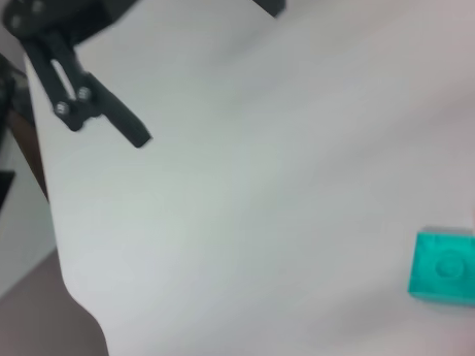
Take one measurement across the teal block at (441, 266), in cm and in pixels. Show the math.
Real size ≈ 3.5 cm
Edges: (441, 302), (443, 230)
Size in the image = √((443 - 441)² + (302 - 230)²) = 72 px
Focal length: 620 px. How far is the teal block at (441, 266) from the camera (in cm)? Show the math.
Distance from the camera = focal length · real size / size in the image = 620 · 3.5 / 72 = 30.1 cm
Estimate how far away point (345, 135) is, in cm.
37.0
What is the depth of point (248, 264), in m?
0.367
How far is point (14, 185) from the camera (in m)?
0.862
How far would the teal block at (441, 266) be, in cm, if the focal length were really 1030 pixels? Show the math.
Distance from the camera = focal length · real size / size in the image = 1030 · 3.5 / 72 = 50.1 cm
